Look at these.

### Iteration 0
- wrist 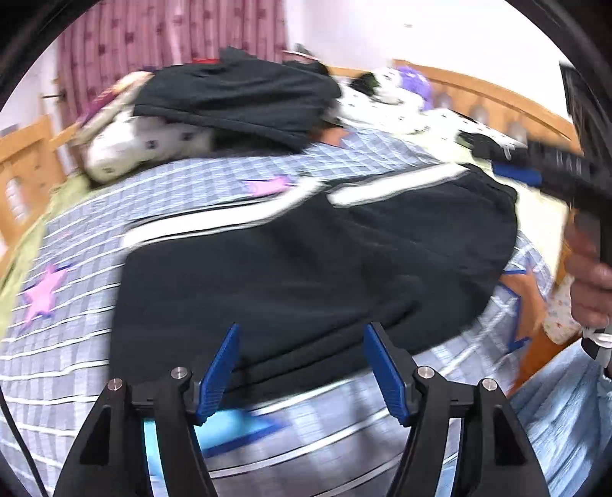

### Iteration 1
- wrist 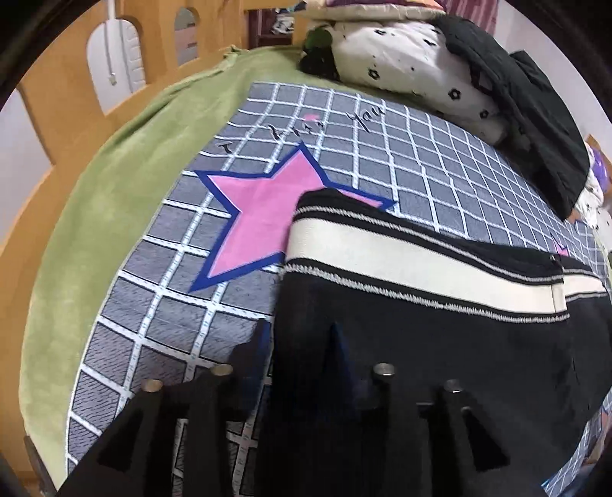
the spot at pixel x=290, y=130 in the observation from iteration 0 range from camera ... 47 centimetres
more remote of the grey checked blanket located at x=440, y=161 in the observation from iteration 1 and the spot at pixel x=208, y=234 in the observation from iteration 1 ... the grey checked blanket located at x=440, y=161 in the observation from iteration 1
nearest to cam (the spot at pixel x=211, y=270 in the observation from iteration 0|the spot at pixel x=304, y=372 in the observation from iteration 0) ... the spot at pixel x=304, y=372 in the observation from iteration 0
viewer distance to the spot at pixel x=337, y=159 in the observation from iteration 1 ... 23 centimetres
